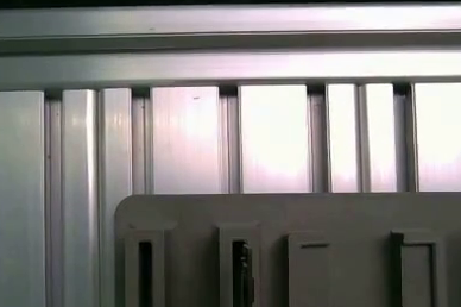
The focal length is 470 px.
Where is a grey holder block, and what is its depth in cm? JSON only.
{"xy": [420, 249], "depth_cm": 19.6}
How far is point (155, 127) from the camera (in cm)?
21.0
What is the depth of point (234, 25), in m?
0.212
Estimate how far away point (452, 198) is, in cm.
20.6
